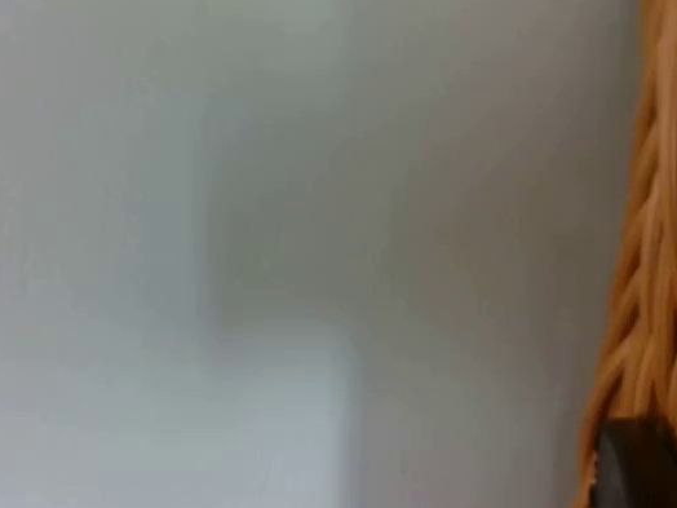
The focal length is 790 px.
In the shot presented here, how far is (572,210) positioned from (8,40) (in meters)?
0.099

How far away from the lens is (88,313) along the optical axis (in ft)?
0.411

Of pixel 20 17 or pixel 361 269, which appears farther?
pixel 361 269

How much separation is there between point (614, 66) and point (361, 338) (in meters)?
0.067

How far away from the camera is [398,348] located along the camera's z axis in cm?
14.6

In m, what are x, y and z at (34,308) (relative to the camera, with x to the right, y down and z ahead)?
(-0.046, 0.008, 0.122)

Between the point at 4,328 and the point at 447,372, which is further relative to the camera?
the point at 447,372

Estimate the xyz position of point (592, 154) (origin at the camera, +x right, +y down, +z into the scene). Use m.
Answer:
(0.047, -0.019, 0.147)

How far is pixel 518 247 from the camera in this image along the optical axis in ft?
0.480

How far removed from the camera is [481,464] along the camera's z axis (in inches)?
6.32

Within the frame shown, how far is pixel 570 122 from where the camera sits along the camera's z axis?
0.143 metres

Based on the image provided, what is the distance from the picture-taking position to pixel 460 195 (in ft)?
0.461

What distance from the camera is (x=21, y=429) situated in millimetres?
127

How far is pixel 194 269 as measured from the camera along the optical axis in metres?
0.129

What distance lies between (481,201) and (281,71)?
4.4 cm

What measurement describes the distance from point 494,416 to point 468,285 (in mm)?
30

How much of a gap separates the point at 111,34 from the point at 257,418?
2.67 inches

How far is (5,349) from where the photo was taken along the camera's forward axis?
0.403 ft

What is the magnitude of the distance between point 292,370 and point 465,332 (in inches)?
1.35

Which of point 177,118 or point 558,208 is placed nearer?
point 177,118

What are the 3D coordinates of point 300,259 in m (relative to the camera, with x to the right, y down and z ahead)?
(-0.006, 0.001, 0.134)
